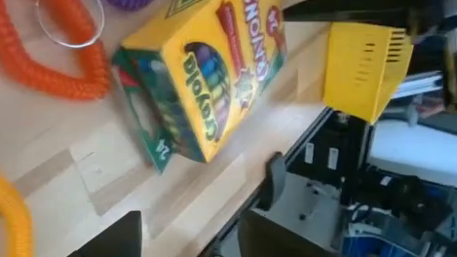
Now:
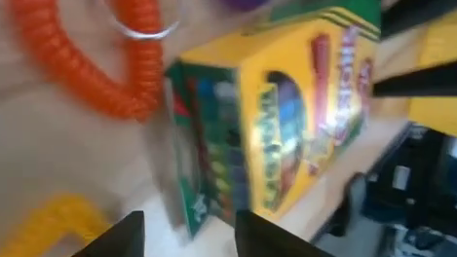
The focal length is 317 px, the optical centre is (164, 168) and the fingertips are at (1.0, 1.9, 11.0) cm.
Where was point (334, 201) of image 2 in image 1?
[260, 174]
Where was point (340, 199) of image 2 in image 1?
[263, 175]
